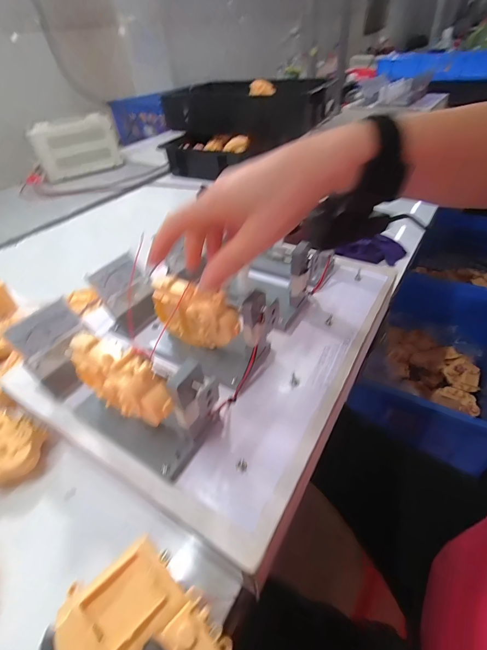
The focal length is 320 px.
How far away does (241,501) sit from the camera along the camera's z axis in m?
0.24

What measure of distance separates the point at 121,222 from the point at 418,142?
2.572 ft

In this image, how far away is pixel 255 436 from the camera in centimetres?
28.3

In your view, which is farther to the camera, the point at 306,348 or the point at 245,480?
the point at 306,348

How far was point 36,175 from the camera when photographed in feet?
3.41

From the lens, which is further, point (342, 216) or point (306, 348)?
point (306, 348)

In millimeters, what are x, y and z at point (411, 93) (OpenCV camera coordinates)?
(702, -968, 1343)

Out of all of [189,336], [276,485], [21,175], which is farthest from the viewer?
[21,175]

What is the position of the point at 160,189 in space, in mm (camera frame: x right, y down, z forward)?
(-246, -402, 953)

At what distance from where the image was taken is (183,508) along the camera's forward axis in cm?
23.5

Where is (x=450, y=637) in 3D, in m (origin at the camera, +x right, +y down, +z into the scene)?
(0.184, 0.276, 0.284)

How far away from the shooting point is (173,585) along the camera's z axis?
0.20 m

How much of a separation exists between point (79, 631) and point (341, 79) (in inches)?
94.34

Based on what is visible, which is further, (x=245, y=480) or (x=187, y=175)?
(x=187, y=175)

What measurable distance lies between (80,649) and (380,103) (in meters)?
1.72

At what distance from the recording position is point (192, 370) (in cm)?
23.2

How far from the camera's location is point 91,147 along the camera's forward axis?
105.7 centimetres

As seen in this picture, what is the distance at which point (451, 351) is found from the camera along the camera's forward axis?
104.8cm

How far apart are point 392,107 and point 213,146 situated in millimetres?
887

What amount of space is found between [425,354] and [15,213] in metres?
1.39

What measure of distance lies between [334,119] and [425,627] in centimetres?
177.5

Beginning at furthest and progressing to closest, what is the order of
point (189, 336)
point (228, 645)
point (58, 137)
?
1. point (58, 137)
2. point (189, 336)
3. point (228, 645)

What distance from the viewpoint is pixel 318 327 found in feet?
1.23
